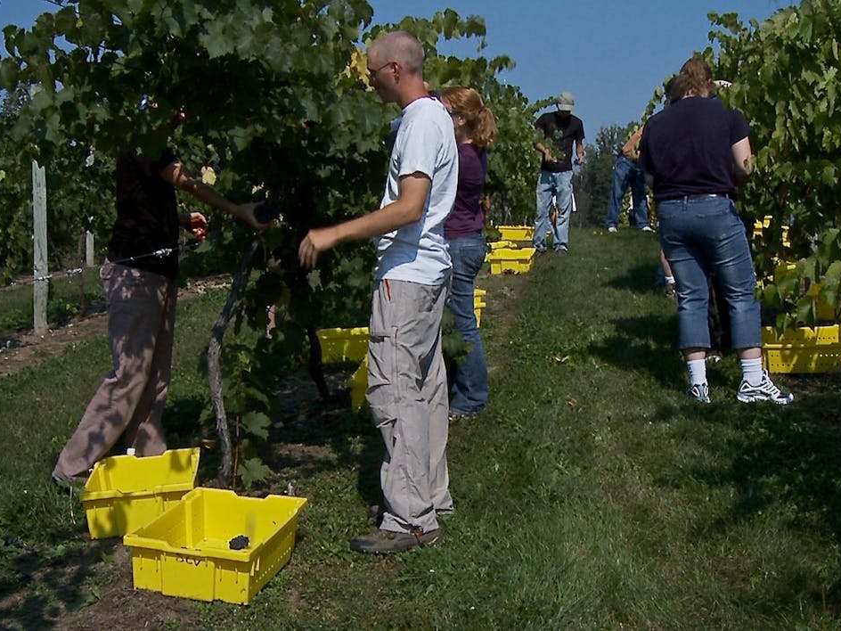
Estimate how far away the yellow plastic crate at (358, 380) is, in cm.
525.4
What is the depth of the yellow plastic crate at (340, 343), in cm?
637.5
